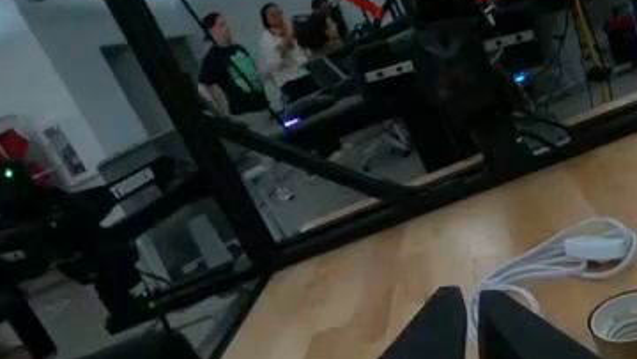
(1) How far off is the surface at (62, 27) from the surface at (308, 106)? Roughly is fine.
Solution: 4.4 m
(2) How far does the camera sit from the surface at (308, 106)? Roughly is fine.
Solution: 1.3 m
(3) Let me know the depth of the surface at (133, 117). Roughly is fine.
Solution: 5.3 m
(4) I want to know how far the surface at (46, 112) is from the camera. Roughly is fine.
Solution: 4.9 m
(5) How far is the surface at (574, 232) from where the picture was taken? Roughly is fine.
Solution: 0.5 m
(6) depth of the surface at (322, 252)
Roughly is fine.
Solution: 0.8 m
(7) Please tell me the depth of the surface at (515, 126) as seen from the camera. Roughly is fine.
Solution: 0.7 m
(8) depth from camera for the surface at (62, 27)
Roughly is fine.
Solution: 5.0 m
